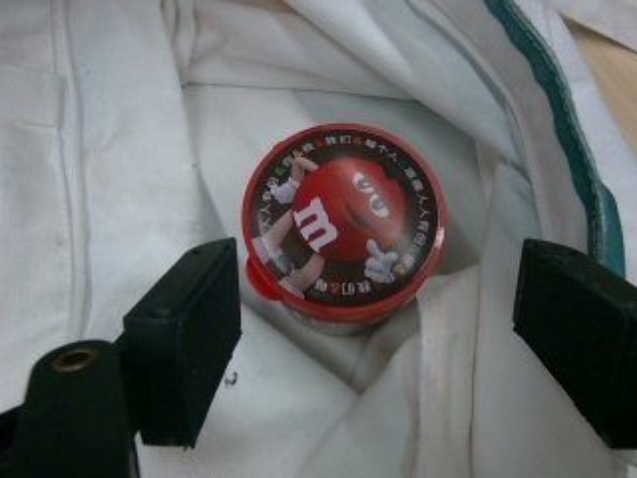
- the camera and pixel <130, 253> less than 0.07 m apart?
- No
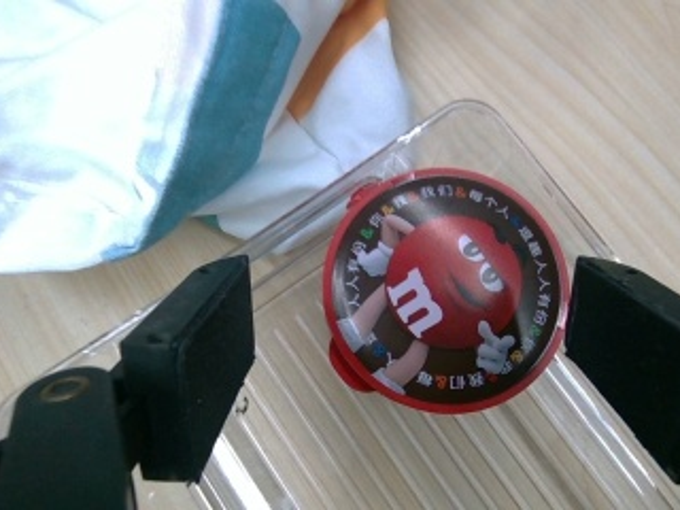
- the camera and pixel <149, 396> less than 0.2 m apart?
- Yes
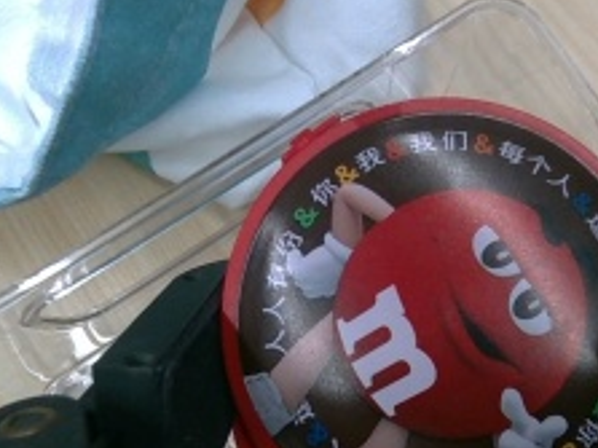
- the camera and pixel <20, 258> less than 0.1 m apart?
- No
